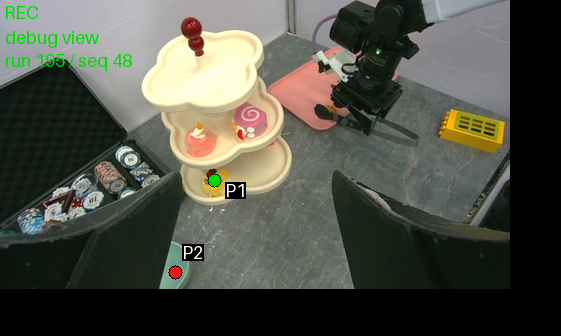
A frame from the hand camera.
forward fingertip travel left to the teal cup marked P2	36 mm
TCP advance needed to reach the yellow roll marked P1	192 mm
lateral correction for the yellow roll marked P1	Left
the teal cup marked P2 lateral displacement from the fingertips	143 mm to the left
